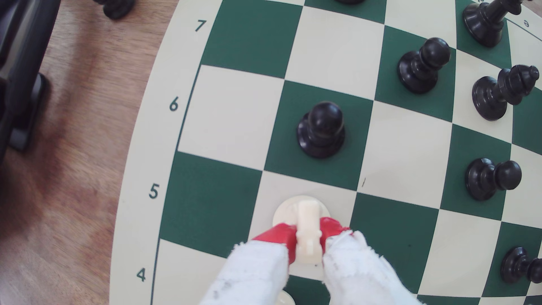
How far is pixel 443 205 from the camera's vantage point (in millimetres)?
133

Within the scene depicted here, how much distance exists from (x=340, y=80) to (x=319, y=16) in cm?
3.2

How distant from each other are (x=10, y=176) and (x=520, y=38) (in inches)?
12.22

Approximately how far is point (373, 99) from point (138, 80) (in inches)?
4.10

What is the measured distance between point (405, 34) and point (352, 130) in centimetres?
5.4

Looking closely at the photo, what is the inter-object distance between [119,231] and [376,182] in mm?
111

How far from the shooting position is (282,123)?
5.43 inches

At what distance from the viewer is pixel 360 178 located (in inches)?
5.32

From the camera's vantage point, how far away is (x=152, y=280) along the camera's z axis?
13.2 cm

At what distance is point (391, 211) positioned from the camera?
133 millimetres

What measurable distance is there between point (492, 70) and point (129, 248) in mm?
191

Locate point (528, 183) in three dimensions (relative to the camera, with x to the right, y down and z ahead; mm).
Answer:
(122, 12, 132)

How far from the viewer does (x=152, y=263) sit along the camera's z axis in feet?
0.437

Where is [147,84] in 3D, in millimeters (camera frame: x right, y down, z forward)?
(-61, -33, 141)

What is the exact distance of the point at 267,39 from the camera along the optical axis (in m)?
0.142

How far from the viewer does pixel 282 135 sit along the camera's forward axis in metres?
0.138

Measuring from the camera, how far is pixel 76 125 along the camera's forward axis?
0.142 meters

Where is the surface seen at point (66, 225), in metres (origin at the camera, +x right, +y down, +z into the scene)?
(-0.108, 0.033, 0.137)
